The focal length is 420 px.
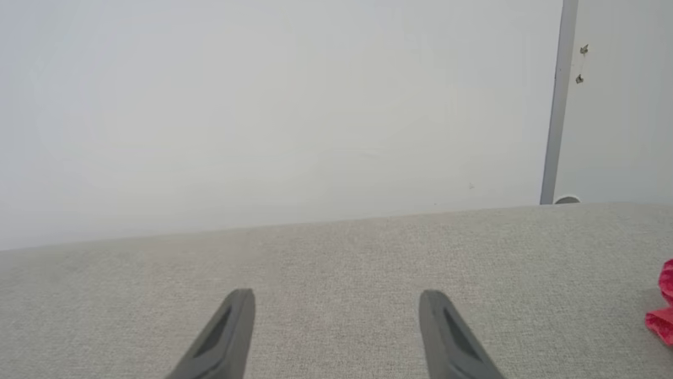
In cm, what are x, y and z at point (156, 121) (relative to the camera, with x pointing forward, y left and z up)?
(61.9, 26.3, 9.7)

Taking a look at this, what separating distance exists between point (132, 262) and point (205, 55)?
0.984ft

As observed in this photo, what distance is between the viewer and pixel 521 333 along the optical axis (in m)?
0.269

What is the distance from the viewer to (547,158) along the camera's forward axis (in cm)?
59.2

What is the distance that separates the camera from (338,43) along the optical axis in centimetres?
56.4

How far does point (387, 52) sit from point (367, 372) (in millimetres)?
427

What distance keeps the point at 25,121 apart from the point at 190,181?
10.24 inches

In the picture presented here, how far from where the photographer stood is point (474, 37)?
0.545m

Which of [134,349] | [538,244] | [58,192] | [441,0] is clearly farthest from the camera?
[58,192]

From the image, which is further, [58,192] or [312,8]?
[58,192]

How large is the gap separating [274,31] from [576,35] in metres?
0.379

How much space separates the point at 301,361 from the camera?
26.8 cm

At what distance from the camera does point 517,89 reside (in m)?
0.564

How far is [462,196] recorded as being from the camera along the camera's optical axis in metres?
0.626

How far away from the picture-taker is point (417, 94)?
57.8cm

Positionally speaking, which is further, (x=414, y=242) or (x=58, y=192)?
(x=58, y=192)

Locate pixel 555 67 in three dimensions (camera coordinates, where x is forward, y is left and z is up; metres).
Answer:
(0.550, -0.279, 0.154)

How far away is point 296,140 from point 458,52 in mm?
246

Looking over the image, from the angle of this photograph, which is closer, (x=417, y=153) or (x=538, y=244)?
(x=538, y=244)

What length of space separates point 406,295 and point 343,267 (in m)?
0.068

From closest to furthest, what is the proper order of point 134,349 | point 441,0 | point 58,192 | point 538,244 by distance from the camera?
point 134,349
point 538,244
point 441,0
point 58,192

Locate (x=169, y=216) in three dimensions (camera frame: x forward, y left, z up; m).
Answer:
(0.678, 0.273, -0.045)

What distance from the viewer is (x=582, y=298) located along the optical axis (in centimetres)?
29.5
